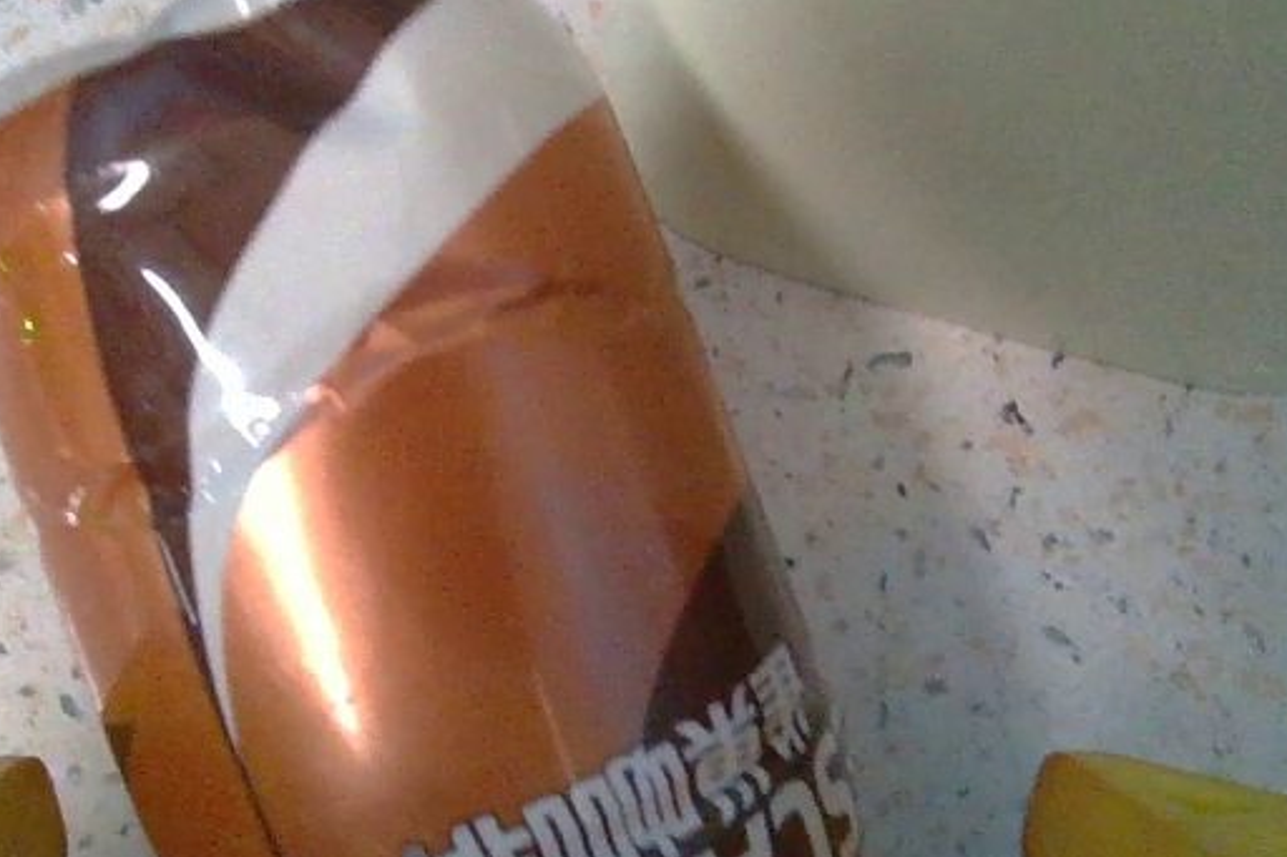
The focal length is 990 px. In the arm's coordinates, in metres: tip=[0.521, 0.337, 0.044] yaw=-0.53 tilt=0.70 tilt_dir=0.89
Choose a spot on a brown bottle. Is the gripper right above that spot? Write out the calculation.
Brown bottle: at (423, 584)
Spot straight below the gripper: (541, 807)
Error right in the image: about -0.012 m
Error up in the image: about 0.018 m
Image right, in the arm's axes = (cos(yaw), sin(yaw)) = (cos(-0.53), sin(-0.53)) = (0.863, -0.506)
Image up, in the arm's axes = (-sin(yaw), cos(yaw)) = (0.506, 0.863)
Move = error right * image right + error up * image up = -0.012 * (0.863, -0.506) + 0.018 * (0.506, 0.863) = (-0.001, 0.022) m
New position = tip + move = (0.521, 0.337) + (-0.001, 0.022) = (0.520, 0.359) m
Length of the move = sqrt((-0.001)^2 + 0.022^2) = 0.022 m
Lined up (within 0.02 m)? 0.022 >= 0.02, so no
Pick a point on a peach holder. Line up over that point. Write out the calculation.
Peach holder: at (976, 79)
Spot straight below the gripper: (541, 807)
Error right in the image: about 0.035 m
Error up in the image: about 0.062 m
Image right, in the arm's axes = (cos(yaw), sin(yaw)) = (cos(-0.53), sin(-0.53)) = (0.863, -0.506)
Image up, in the arm's axes = (-sin(yaw), cos(yaw)) = (0.506, 0.863)
Move = error right * image right + error up * image up = 0.035 * (0.863, -0.506) + 0.062 * (0.506, 0.863) = (0.062, 0.036) m
New position = tip + move = (0.521, 0.337) + (0.062, 0.036) = (0.583, 0.373) m
Length of the move = sqrt(0.062^2 + 0.036^2) = 0.072 m
Lined up before moving (within 0.02 m)? 0.072 >= 0.02, so no
